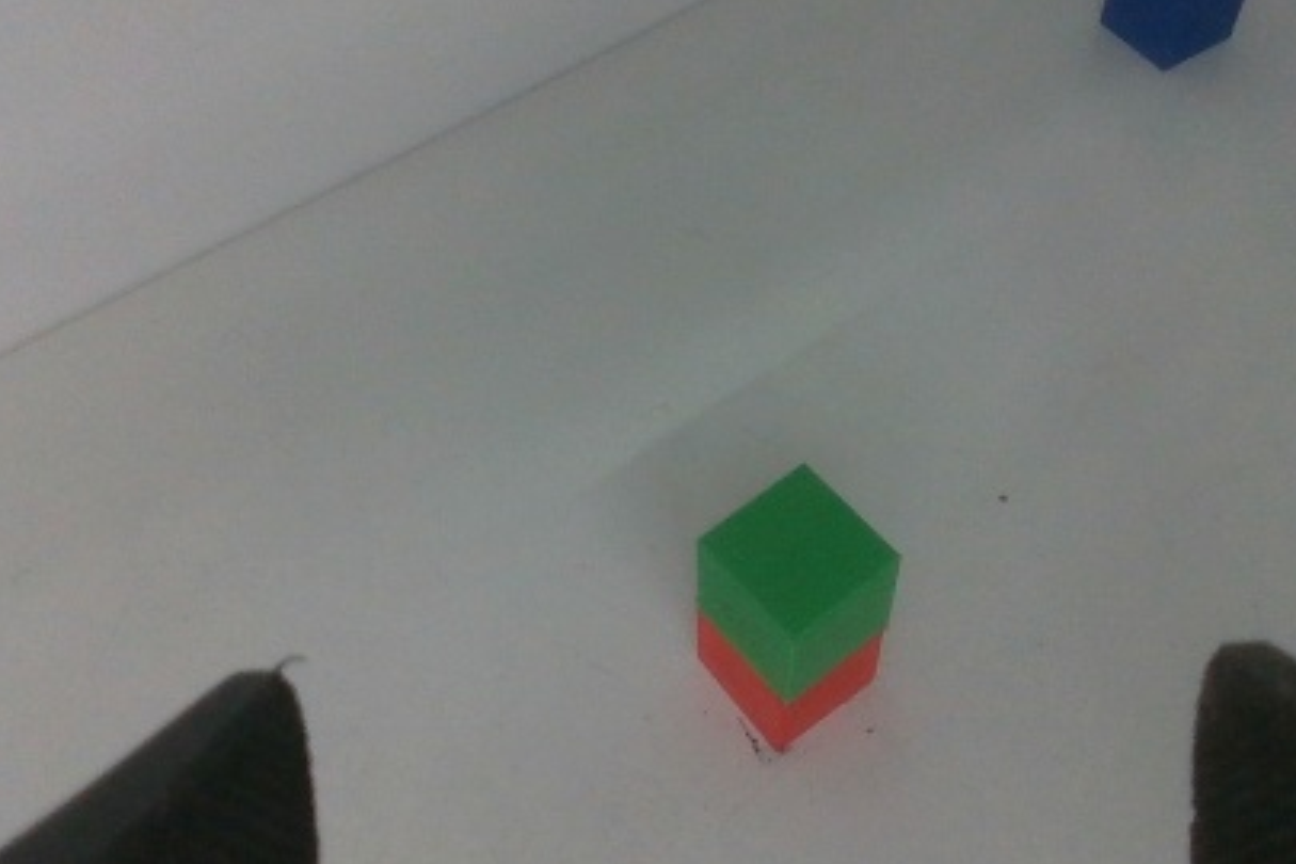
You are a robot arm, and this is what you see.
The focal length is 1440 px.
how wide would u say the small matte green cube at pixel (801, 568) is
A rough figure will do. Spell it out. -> six centimetres
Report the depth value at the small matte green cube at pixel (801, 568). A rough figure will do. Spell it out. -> forty-nine centimetres
